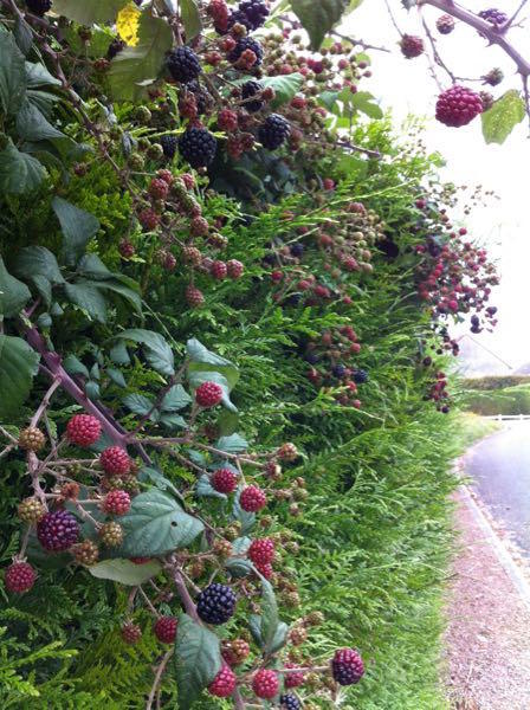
Estimate how far from the lens the red unripe blackberry seen at x=58, y=530 is.
A: 44cm
B: 73cm
C: 123cm
A
How much jaw opening does the red unripe blackberry seen at x=58, y=530 require in centimetres?
2cm
please estimate depth for the serrated leaf seen at x=194, y=659
A: 100cm
B: 46cm
C: 10cm
D: 22cm
B
